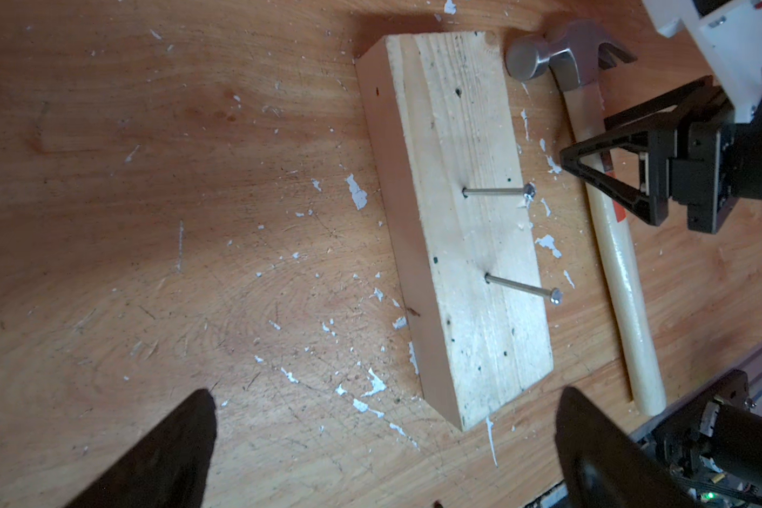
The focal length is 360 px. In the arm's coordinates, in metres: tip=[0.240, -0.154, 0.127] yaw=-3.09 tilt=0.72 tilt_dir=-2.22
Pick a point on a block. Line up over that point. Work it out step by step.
Block: pixel (467, 225)
Where the gripper would land: (281, 315)
Error right in the picture: about 0.091 m
Error up in the picture: about 0.044 m
Picture right, in the arm's axes = (cos(yaw), sin(yaw)) = (cos(-3.09), sin(-3.09)) = (-0.999, -0.052)
Picture up, in the arm's axes = (-sin(yaw), cos(yaw)) = (0.052, -0.999)
Move = error right * picture right + error up * picture up = 0.091 * (-0.999, -0.052) + 0.044 * (0.052, -0.999) = (-0.089, -0.049) m
New position = tip + move = (0.240, -0.154) + (-0.089, -0.049) = (0.151, -0.203) m
Length of the move = sqrt((-0.089)^2 + (-0.049)^2) = 0.102 m
Lined up to begin with (within 0.02 m)? 0.102 >= 0.02, so no
